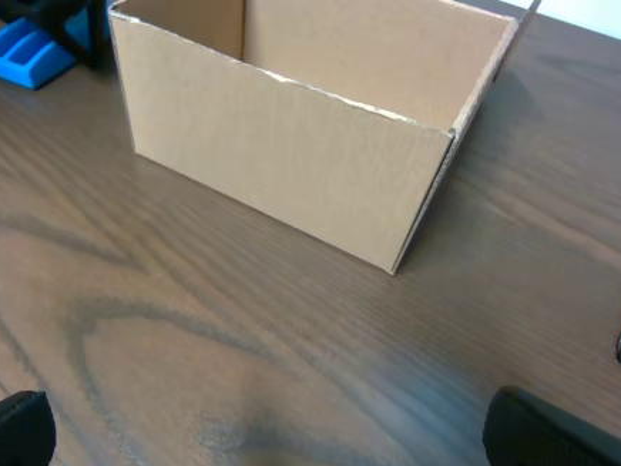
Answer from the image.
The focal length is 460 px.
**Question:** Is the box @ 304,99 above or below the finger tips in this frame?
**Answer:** above

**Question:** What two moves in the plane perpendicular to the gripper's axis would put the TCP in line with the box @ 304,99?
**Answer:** 18 millimeters right; 48 millimeters up

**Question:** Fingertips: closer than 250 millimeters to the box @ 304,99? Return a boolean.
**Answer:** true

